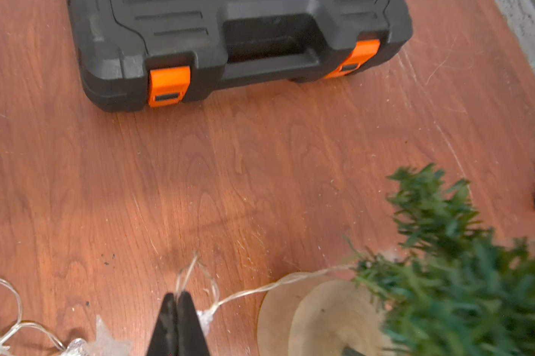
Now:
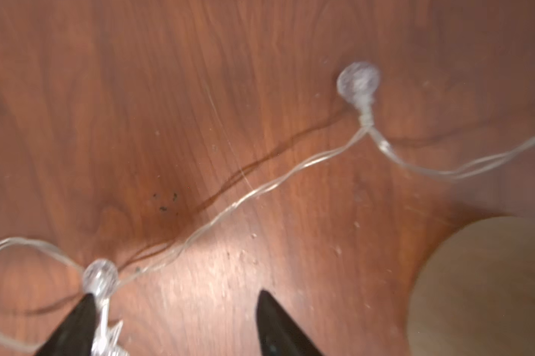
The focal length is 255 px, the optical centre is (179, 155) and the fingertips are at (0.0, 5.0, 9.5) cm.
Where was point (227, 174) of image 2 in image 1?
[143, 244]
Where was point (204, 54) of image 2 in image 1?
[134, 180]
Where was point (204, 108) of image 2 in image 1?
[132, 207]
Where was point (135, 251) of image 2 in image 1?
[86, 290]
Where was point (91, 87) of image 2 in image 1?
[74, 195]
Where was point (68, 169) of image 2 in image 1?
[55, 239]
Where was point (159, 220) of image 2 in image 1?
[103, 270]
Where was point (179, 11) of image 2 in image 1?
[122, 161]
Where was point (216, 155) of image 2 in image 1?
[138, 233]
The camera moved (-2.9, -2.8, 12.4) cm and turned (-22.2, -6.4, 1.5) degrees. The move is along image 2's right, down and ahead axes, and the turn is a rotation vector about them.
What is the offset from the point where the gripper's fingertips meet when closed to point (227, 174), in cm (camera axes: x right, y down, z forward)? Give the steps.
Match in image 1: (143, 244)
Lens distortion: small
Corrected for the turn = (143, 244) rotated by (22.2, 6.4, -1.5) degrees = (174, 142)
Shift in x = 174 − 227 = -53 px
Pixels from centre = 174 − 179 = -5 px
Depth = (focal length × move right − pixels from centre × move ahead) ÷ shift = (255 × (-2.9) − (-5) × 12.4) ÷ (-53) = (-739.5 − (-62)) ÷ (-53) = -677.5 ÷ (-53) = 12.8 cm
Right of the camera = (x − centre x) × depth ÷ focal length = (227 − 179) × 12.8 ÷ 255 = 2.4 cm
Down from the camera = (y − centre y) × depth ÷ focal length = (174 − 155) × 12.8 ÷ 255 = 1.0 cm
Offset = (right, down, depth) − fingertips = (2.4, 1.0, 12.8) − (0.0, 5.0, 9.5) = (2.4, -4.0, 3.3) cm
Between the fingers? no
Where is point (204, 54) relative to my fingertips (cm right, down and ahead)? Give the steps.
Match in image 1: (134, 180)
Lens distortion: small
Corrected for the turn = (134, 180) rotated by (22.2, 6.4, -1.5) degrees = (161, 80)
Shift in x = 161 − 204 = -43 px
Pixels from centre = 161 − 179 = -18 px
Depth = (focal length × move right − pixels from centre × move ahead) ÷ shift = (255 × (-2.9) − (-18) × 12.4) ÷ (-43) = (-739.5 − (-223.2)) ÷ (-43) = -516.3 ÷ (-43) = 12.0 cm
Right of the camera ≈ 1.2 cm
Down from the camera ≈ -4.5 cm
Offset = (right, down, depth) − fingertips = (1.2, -4.5, 12.0) − (0.0, 5.0, 9.5) = (1.2, -9.5, 2.5) cm
Between the fingers? no
